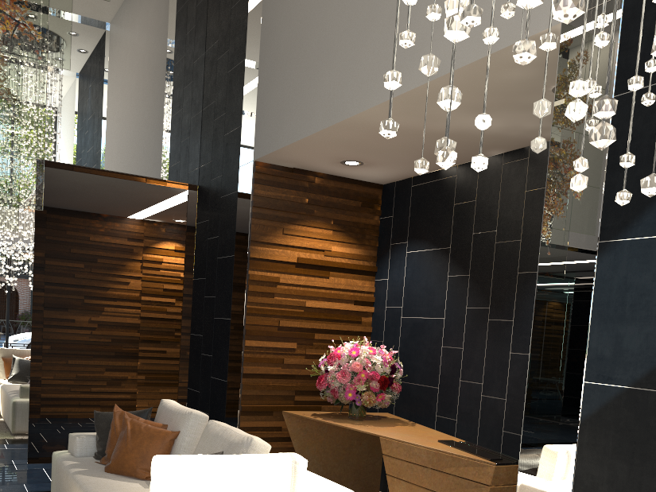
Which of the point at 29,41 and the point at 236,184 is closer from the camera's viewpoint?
the point at 29,41

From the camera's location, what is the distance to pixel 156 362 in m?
9.66

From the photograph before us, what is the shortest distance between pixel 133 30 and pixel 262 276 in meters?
2.79

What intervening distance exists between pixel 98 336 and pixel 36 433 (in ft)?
6.27

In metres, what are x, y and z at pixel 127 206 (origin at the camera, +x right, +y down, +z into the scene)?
(-2.49, -0.48, 8.72)

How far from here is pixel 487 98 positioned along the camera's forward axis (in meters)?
4.16

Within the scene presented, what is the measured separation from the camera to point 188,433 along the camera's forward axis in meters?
4.17

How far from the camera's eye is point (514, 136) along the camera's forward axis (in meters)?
4.85

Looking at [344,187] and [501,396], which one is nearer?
[501,396]

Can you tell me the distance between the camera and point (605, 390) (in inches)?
105

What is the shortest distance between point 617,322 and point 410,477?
6.92 ft

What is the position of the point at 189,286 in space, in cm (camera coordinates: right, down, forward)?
(-143, 41, 711)

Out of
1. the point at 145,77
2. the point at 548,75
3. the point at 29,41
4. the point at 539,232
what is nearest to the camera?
the point at 548,75

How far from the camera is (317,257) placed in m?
6.19

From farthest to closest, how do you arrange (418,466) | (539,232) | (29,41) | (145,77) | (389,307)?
1. (145,77)
2. (389,307)
3. (29,41)
4. (539,232)
5. (418,466)

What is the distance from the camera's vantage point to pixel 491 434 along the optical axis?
4893mm

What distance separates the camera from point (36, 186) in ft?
18.0

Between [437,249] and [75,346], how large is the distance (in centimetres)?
563

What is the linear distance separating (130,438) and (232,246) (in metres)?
2.35

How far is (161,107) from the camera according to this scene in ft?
23.0

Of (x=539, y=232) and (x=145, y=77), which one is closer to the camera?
(x=539, y=232)

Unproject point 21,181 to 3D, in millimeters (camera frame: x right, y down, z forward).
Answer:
(-2375, -490, 5437)

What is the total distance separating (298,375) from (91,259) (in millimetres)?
4551
